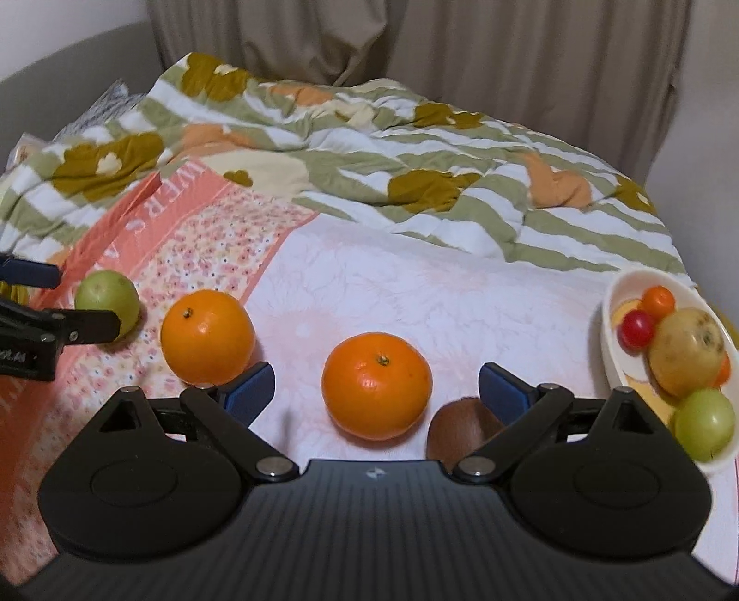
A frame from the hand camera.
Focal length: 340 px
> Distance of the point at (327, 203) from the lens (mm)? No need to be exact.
Approx. 624 mm.
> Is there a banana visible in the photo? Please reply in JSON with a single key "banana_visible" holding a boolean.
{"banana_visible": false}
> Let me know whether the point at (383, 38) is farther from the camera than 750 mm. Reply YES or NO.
YES.
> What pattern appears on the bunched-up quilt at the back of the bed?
Green and white stripes with large flowers
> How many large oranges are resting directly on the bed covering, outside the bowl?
Two oranges
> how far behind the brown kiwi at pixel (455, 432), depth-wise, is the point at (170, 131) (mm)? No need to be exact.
Approx. 571 mm.
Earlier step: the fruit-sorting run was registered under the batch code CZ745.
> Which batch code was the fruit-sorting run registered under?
CZ745
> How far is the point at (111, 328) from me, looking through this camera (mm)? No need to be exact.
Approx. 150 mm.
